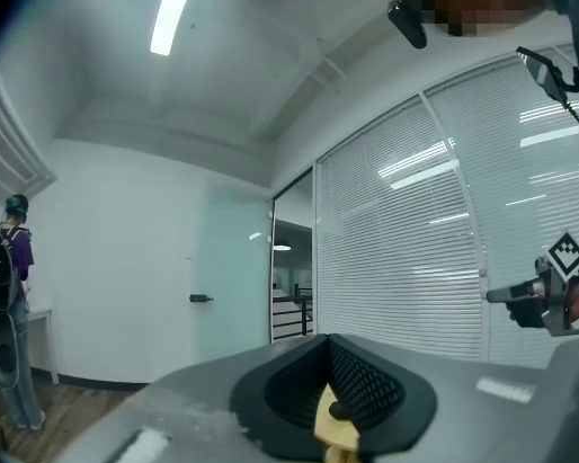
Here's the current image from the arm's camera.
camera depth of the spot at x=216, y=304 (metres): 1.7
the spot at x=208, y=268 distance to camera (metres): 1.7
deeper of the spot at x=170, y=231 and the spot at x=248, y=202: spot at x=248, y=202
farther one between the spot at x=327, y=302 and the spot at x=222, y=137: spot at x=222, y=137
